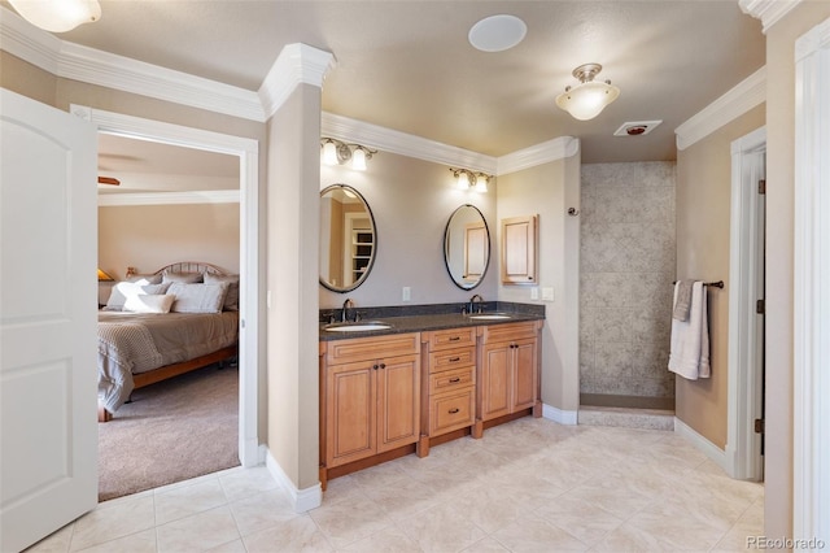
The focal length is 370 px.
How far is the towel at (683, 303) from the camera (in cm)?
278.5
